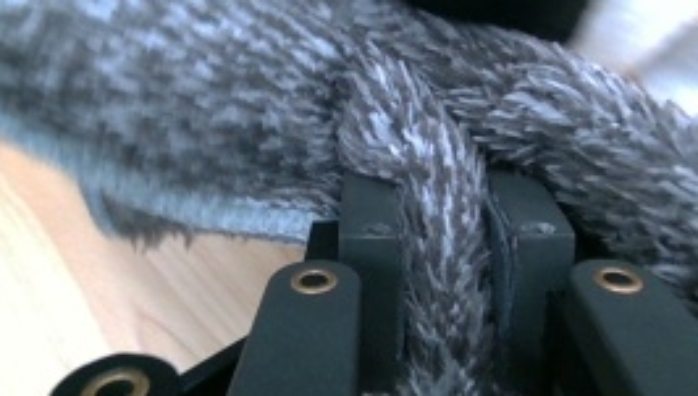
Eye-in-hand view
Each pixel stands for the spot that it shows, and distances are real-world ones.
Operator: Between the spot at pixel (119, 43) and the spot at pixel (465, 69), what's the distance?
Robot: About 5.7 centimetres.
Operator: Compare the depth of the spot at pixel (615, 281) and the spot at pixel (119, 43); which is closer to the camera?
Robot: Pretty sure it's the spot at pixel (615, 281).
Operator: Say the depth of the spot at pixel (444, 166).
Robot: It's roughly 8.8 centimetres from the lens.
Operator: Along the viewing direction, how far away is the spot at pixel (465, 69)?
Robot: 9.1 centimetres, roughly.
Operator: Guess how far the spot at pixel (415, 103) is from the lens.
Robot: Approximately 9.1 centimetres.
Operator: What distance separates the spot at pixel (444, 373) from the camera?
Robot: It's roughly 8.2 centimetres from the lens.
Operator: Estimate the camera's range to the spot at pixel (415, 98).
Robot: Around 9.1 centimetres.
